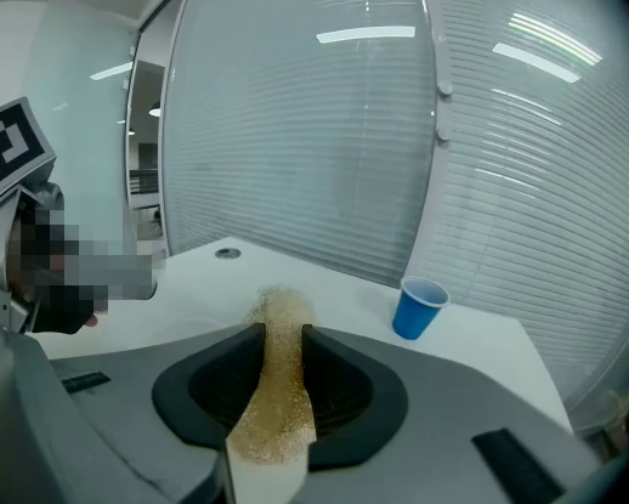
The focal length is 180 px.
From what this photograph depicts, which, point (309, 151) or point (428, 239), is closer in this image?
point (428, 239)

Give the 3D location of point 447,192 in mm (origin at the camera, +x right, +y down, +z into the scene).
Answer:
(274, -113, 328)

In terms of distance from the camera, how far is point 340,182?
16.30 inches

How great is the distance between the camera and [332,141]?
1.270 feet

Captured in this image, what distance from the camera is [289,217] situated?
0.492m

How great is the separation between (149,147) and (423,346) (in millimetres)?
4067

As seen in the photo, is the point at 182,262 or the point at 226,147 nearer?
the point at 182,262

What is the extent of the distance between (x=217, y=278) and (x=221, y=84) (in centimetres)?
63.4

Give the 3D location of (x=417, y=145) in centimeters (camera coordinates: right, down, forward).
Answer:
(22.0, -21.4, 32.6)

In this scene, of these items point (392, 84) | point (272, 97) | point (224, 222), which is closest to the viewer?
point (392, 84)

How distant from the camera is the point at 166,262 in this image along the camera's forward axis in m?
0.333

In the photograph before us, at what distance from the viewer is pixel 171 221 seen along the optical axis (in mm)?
738

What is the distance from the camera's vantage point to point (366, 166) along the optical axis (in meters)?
0.382

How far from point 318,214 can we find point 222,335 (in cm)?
40.3

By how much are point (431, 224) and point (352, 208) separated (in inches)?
6.88

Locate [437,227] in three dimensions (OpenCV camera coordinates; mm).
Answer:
(262, -46, 359)

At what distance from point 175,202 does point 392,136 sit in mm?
883

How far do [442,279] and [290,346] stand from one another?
42.1 centimetres

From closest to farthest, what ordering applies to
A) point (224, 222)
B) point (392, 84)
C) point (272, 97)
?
point (392, 84), point (272, 97), point (224, 222)

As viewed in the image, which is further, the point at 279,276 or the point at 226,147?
the point at 226,147

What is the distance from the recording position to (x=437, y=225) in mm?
357

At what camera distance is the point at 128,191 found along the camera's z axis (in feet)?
3.626

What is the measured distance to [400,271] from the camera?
426mm
